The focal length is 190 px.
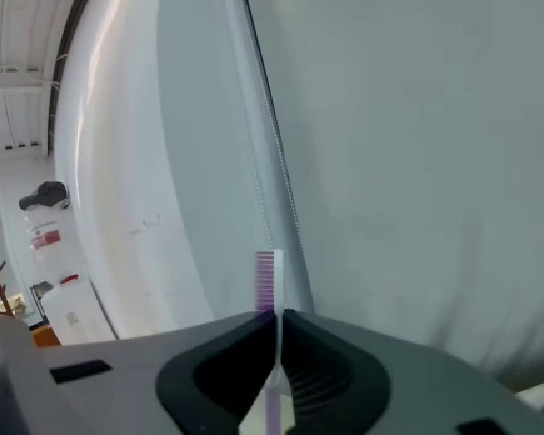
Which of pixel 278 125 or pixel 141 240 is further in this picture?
pixel 278 125

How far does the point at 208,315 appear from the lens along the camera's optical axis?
0.561ft

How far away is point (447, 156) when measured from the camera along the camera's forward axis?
0.16 metres

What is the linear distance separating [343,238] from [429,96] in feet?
0.70

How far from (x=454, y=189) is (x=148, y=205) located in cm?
35.0

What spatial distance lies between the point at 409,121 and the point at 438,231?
0.14 metres

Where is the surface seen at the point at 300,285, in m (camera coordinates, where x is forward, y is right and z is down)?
(0.289, 0.045, 0.109)

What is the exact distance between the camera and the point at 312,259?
27.6cm

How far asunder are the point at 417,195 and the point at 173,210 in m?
0.27

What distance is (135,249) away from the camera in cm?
23.6

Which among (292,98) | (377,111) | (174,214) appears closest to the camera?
(174,214)

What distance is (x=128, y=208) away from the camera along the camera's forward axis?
0.728 ft

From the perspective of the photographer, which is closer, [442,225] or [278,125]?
[442,225]

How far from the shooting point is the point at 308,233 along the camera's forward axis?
0.27m

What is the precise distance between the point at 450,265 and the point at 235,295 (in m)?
0.27

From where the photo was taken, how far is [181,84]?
0.536 ft

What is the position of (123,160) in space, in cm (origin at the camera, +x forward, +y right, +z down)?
(20.7, -19.4, -7.3)

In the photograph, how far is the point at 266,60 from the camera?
24.4 cm

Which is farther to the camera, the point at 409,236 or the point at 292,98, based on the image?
the point at 292,98

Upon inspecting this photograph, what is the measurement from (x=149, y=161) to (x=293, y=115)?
7.54 inches

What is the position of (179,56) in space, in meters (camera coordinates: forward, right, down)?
(0.159, -0.103, -0.174)

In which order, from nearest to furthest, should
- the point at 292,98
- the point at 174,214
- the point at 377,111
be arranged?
1. the point at 174,214
2. the point at 377,111
3. the point at 292,98

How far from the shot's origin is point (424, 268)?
0.20m
